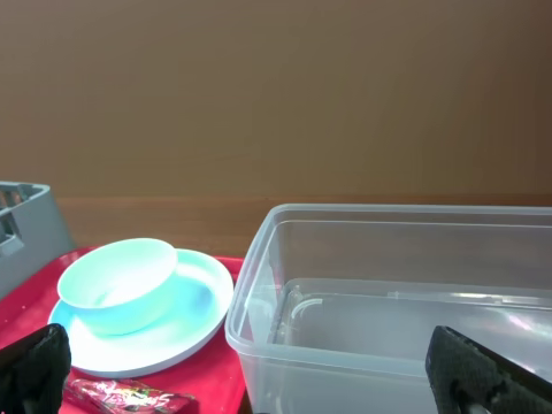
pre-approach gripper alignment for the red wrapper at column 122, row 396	3.8 inches to the left, 7.0 inches down
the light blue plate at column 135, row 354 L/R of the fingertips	left
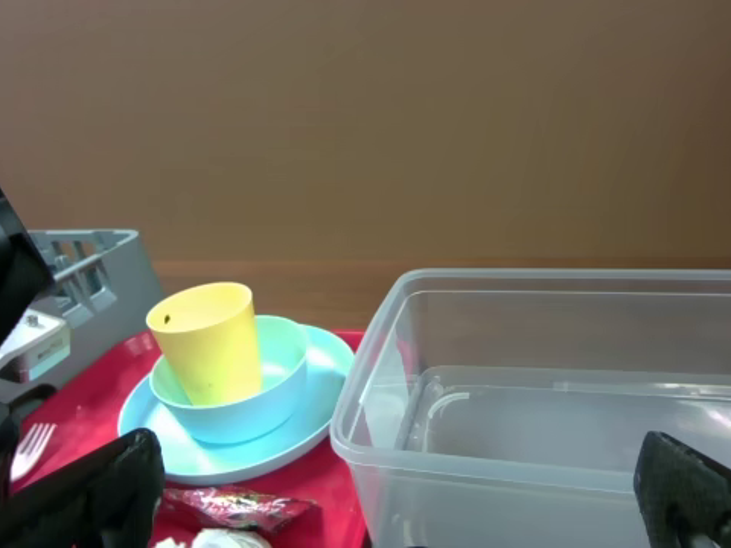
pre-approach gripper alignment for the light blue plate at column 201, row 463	5.3 inches to the left, 7.2 inches down
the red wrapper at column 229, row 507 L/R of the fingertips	left
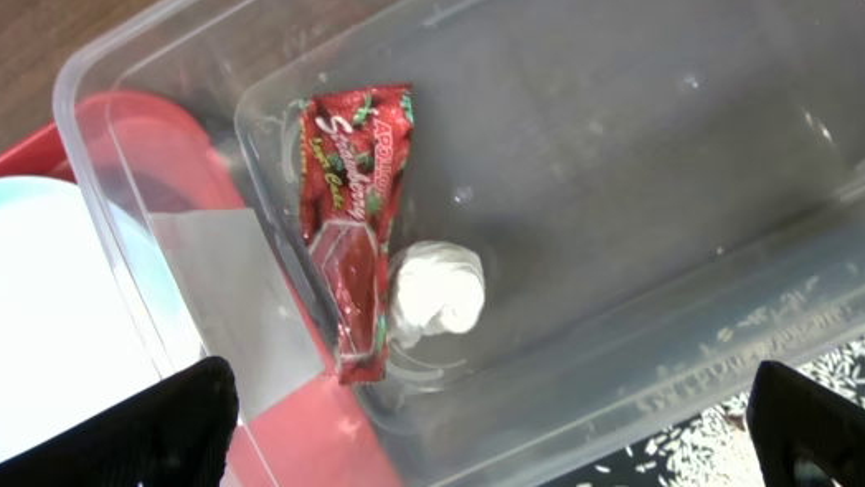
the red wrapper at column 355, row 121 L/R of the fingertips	left
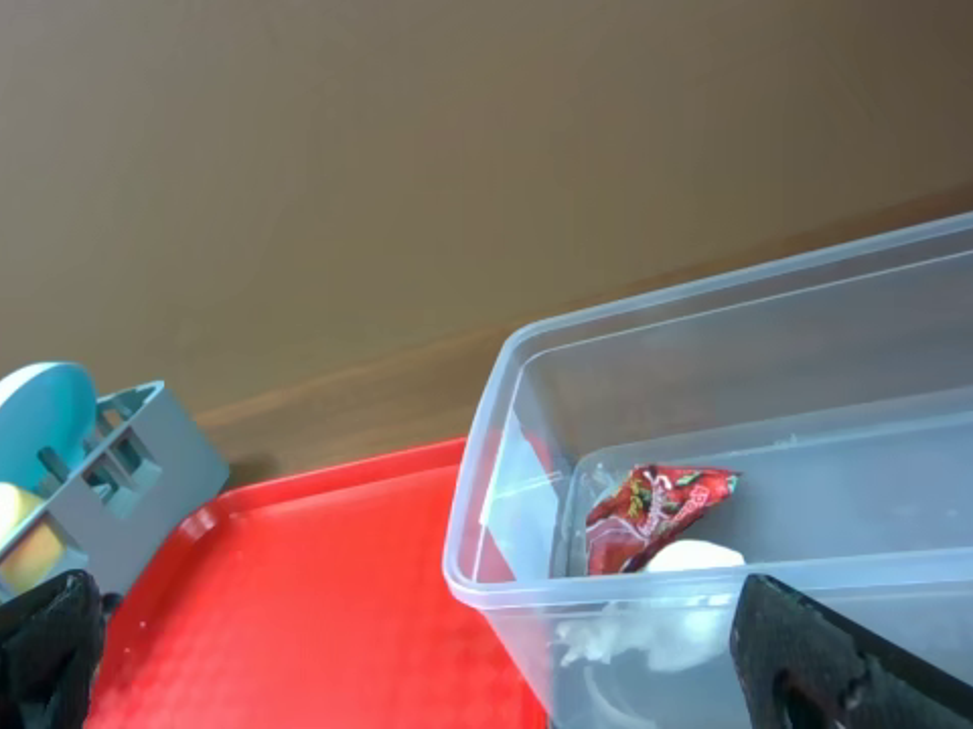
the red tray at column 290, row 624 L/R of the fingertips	left
